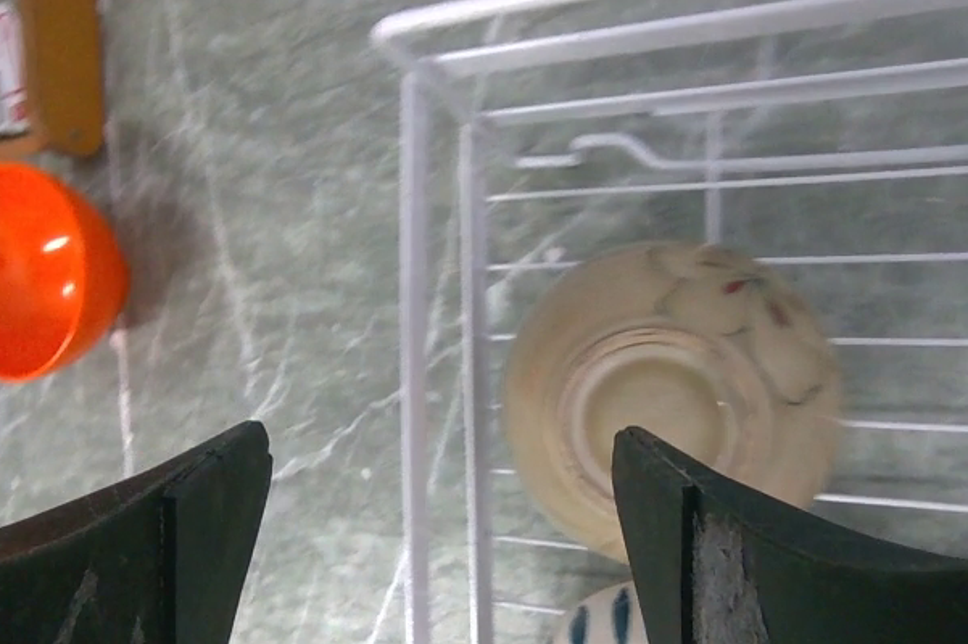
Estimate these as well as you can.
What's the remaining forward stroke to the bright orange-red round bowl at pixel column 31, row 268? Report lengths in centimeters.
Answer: 18.5cm from the fingertips.
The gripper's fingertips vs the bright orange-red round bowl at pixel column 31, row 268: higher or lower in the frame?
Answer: The gripper's fingertips are lower in the frame.
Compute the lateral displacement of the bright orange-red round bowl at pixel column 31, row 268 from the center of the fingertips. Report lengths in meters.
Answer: 0.245m to the left, more or less.
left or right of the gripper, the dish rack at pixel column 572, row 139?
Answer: Pretty sure it's right.
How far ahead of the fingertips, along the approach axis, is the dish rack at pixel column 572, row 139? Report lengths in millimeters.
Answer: The dish rack at pixel column 572, row 139 is 168mm ahead.
